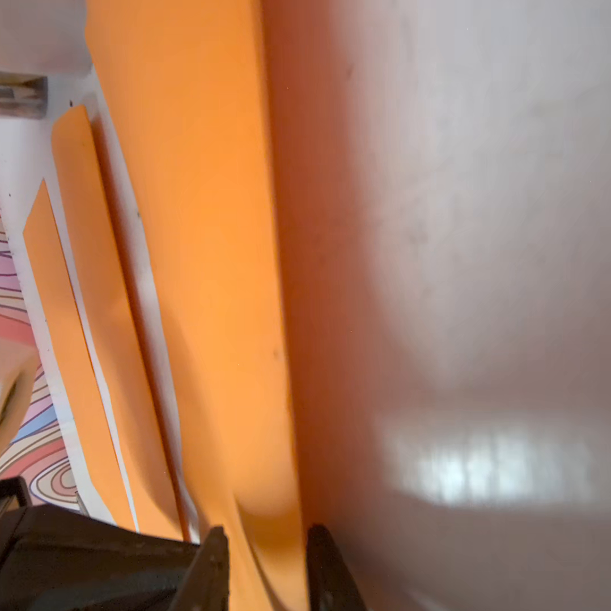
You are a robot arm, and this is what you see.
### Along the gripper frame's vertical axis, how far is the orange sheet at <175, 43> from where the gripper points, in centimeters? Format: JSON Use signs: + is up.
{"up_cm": 10.1}

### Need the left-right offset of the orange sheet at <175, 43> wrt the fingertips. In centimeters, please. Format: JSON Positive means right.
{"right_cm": -2.0}

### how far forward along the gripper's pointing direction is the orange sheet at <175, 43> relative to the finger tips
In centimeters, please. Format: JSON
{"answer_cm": 2.6}

